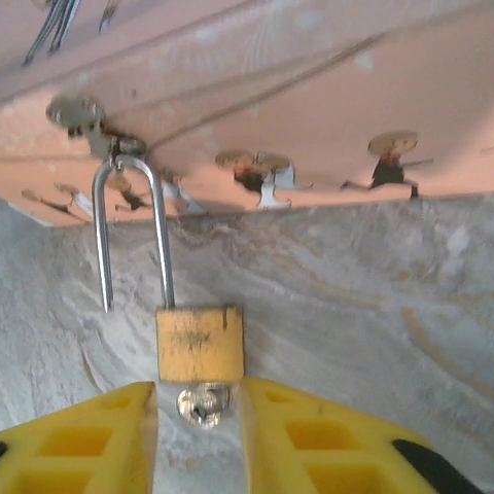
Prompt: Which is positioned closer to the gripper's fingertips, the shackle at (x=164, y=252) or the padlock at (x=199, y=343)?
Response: The padlock.

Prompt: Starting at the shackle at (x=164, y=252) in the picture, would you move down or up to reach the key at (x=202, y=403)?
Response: Down.

